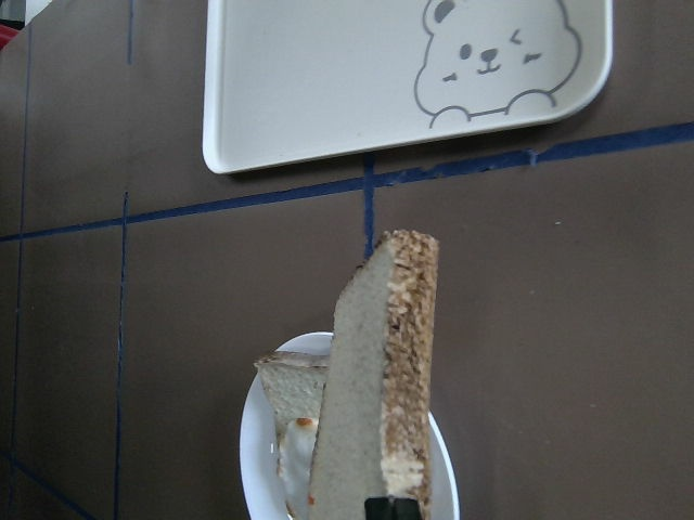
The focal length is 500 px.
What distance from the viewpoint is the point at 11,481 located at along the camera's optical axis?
2.914 ft

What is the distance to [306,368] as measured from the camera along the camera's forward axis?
0.357 m

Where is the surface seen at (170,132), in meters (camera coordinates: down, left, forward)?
(-0.146, 0.205, 0.580)

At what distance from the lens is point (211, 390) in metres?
0.516

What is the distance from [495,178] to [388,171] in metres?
0.086

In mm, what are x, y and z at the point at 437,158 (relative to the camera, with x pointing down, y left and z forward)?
(-71, -64, 355)

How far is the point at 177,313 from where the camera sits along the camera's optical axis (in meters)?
0.556

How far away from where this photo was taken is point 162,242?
58.1cm

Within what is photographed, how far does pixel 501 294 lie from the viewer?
322mm

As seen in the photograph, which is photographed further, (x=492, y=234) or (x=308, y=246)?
(x=308, y=246)

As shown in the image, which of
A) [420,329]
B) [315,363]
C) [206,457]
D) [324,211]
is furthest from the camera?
[206,457]

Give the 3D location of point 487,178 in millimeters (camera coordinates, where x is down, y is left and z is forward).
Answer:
(-53, -92, 329)

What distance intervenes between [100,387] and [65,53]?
0.523 meters

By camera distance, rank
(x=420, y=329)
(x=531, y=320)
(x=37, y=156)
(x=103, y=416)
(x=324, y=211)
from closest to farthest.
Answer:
(x=420, y=329), (x=531, y=320), (x=324, y=211), (x=103, y=416), (x=37, y=156)

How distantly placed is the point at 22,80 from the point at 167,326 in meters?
0.668

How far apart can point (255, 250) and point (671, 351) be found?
34.0 cm

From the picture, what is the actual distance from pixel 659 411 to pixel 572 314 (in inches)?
2.60

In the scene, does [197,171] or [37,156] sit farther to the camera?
[37,156]

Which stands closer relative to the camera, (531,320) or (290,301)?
(531,320)

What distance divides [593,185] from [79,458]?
0.748 meters

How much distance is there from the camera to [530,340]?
0.310 m

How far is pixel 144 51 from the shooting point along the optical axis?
0.622 metres

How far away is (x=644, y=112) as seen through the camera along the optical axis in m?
0.273
